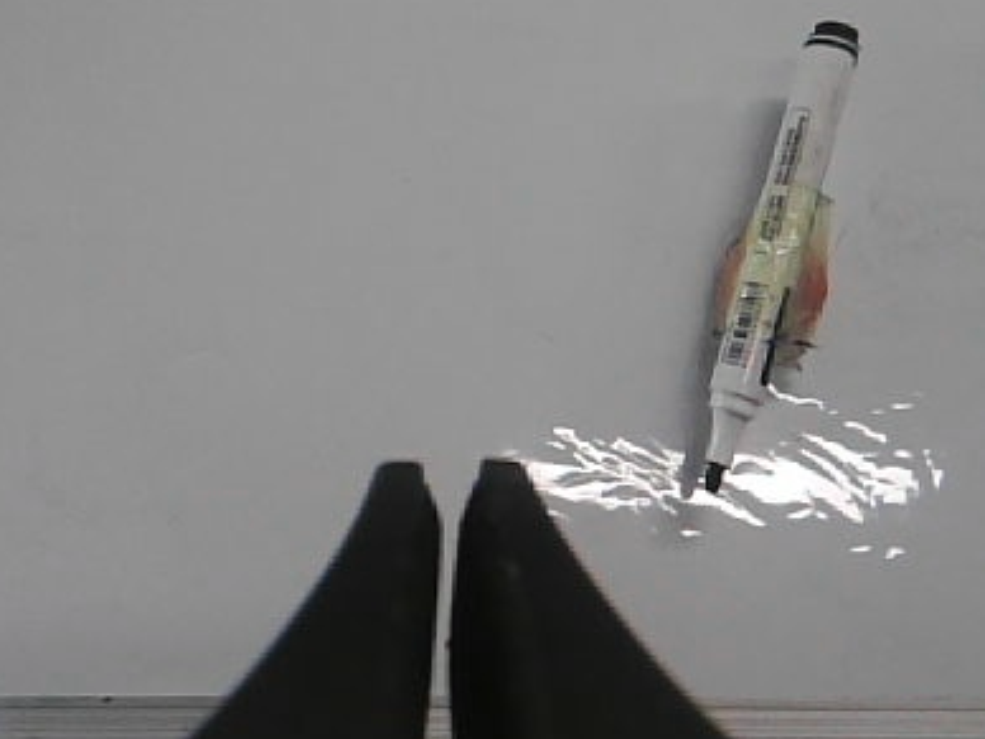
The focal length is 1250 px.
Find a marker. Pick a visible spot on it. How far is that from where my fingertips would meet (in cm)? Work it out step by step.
Where the fingertips would meet: at (449, 552), depth ≈ 11.6 cm
Marker: at (775, 290), depth ≈ 34.2 cm
Ahead = object depth - fingertip depth = 34.2 - 11.6 = 22.6 cm
Right of the fingertips ≈ 8.8 cm
Down from the fingertips ≈ -0.7 cm
Straight-line distance = √(ahead² + right² + down²) = √(22.6² + 8.8² + (-0.7)²) = 24.3 cm
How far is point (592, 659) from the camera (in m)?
0.081
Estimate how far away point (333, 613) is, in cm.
8.6
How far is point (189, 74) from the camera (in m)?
0.382
